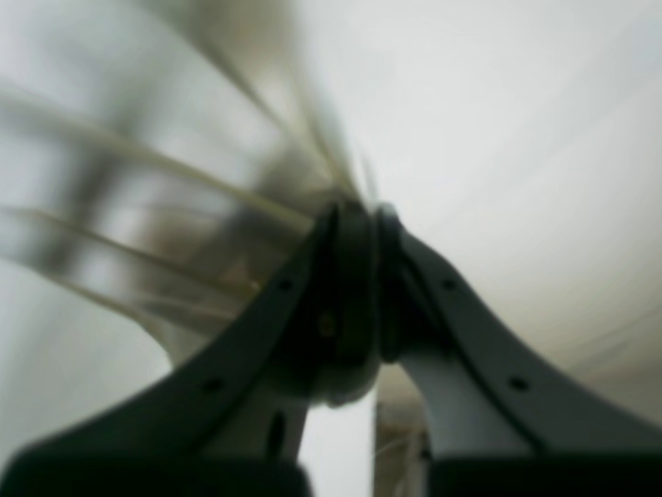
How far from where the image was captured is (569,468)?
0.035m

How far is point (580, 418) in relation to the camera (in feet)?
0.160

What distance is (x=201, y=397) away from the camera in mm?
58

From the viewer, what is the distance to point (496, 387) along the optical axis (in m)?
0.055

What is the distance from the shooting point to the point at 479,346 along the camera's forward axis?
64mm

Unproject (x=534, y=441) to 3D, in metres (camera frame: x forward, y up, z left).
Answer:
(0.046, -0.025, -0.026)

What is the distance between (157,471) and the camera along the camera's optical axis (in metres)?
0.040

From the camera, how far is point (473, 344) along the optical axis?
0.212 ft

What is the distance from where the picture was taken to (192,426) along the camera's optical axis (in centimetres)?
5.3

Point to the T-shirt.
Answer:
(134,207)
